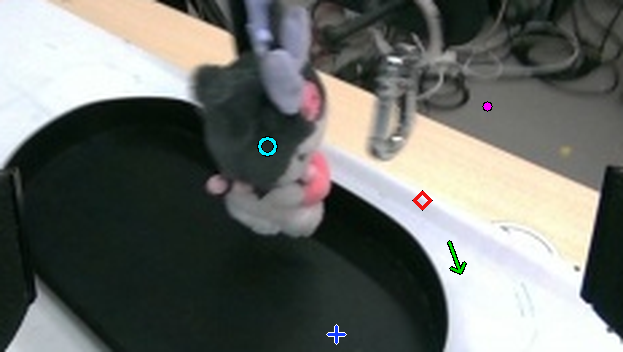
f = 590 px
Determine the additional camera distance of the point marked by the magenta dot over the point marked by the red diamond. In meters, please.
~1.100 meters

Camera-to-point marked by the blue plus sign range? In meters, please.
~0.311 meters

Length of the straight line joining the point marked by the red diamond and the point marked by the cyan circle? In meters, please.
~0.159 meters

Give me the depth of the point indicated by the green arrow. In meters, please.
~0.341 meters

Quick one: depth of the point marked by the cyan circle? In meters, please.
~0.251 meters

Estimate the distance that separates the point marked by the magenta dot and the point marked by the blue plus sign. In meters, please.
~1.264 meters

